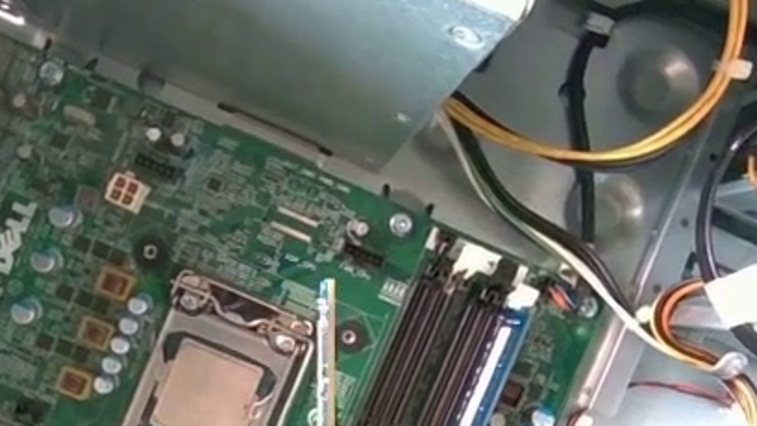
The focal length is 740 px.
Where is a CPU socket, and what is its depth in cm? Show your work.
Location: (219, 384)
Edge pixels: (147, 367), (282, 417)
Size in pixels = √((282 - 147)² + (417 - 367)²) = 144 px
Physical size ≈ 5.0 cm
Depth = focal length × physical size / size in pixels = 740 × 5.0 / 144 = 25.7 cm
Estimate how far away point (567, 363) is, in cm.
26.2
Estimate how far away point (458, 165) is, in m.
0.269
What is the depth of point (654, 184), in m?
0.272
